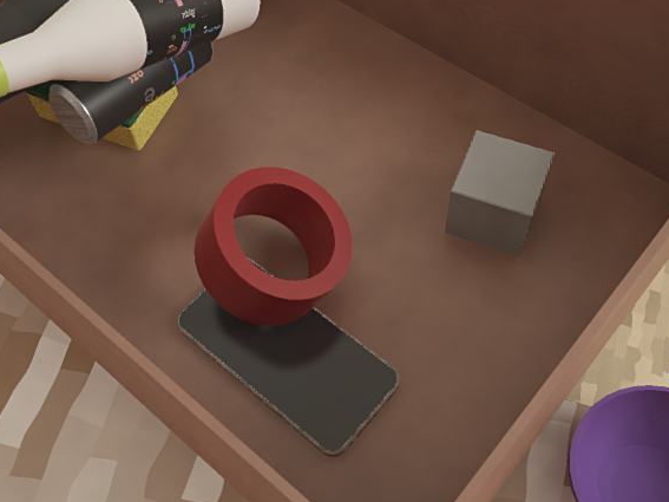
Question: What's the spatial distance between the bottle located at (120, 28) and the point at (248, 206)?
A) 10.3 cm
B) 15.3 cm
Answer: B

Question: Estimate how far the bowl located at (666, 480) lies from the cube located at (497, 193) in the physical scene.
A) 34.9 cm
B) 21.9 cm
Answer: B

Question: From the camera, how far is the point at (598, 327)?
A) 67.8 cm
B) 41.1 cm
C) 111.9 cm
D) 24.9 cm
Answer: B

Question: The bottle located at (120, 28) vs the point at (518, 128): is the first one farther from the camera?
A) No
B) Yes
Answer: A

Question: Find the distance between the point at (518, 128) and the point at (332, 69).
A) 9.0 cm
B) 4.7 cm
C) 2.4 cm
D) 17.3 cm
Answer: D

